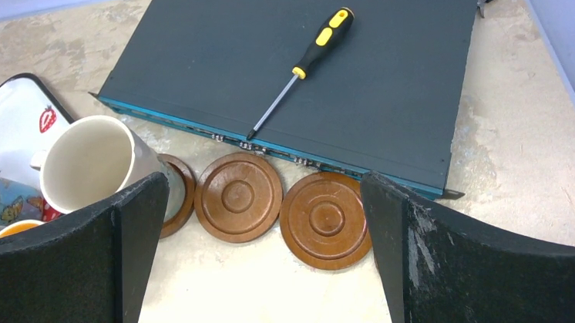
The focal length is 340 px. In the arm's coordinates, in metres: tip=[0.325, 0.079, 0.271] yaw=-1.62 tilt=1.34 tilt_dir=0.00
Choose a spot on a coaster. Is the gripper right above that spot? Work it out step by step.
Coaster: at (240, 192)
Spot straight below the gripper: (311, 251)
Offset right in the image ≈ -0.083 m
Offset up in the image ≈ 0.070 m
Image right, in the arm's axes = (cos(yaw), sin(yaw)) = (cos(-1.62), sin(-1.62)) = (-0.049, -0.999)
Image up, in the arm's axes = (-sin(yaw), cos(yaw)) = (0.999, -0.049)
Move = offset right × image right + offset up × image up = -0.083 × (-0.049, -0.999) + 0.070 × (0.999, -0.049) = (0.074, 0.079) m
Goal = tip + move = (0.325, 0.079) + (0.074, 0.079) = (0.399, 0.158) m
Distance to move = √(0.074² + 0.079²) = 0.108 m
Lined up (within 0.02 m)? 0.108 ≥ 0.02, so no
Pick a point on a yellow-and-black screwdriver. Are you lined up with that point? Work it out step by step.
Yellow-and-black screwdriver: at (332, 31)
Spot straight below the gripper: (311, 251)
Offset right in the image ≈ 0.044 m
Offset up in the image ≈ 0.237 m
Image right, in the arm's axes = (cos(yaw), sin(yaw)) = (cos(-1.62), sin(-1.62)) = (-0.049, -0.999)
Image up, in the arm's axes = (-sin(yaw), cos(yaw)) = (0.999, -0.049)
Move = offset right × image right + offset up × image up = 0.044 × (-0.049, -0.999) + 0.237 × (0.999, -0.049) = (0.235, -0.056) m
Goal = tip + move = (0.325, 0.079) + (0.235, -0.056) = (0.560, 0.023) m
Distance to move = √(0.235² + (-0.056)²) = 0.242 m
Lined up (within 0.02 m)? 0.242 ≥ 0.02, so no
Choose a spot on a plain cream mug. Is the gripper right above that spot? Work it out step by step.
Plain cream mug: at (99, 157)
Spot straight below the gripper: (311, 251)
Offset right in the image ≈ -0.202 m
Offset up in the image ≈ 0.082 m
Image right, in the arm's axes = (cos(yaw), sin(yaw)) = (cos(-1.62), sin(-1.62)) = (-0.049, -0.999)
Image up, in the arm's axes = (-sin(yaw), cos(yaw)) = (0.999, -0.049)
Move = offset right × image right + offset up × image up = -0.202 × (-0.049, -0.999) + 0.082 × (0.999, -0.049) = (0.092, 0.198) m
Goal = tip + move = (0.325, 0.079) + (0.092, 0.198) = (0.417, 0.277) m
Distance to move = √(0.092² + 0.198²) = 0.218 m
Lined up (within 0.02 m)? 0.218 ≥ 0.02, so no
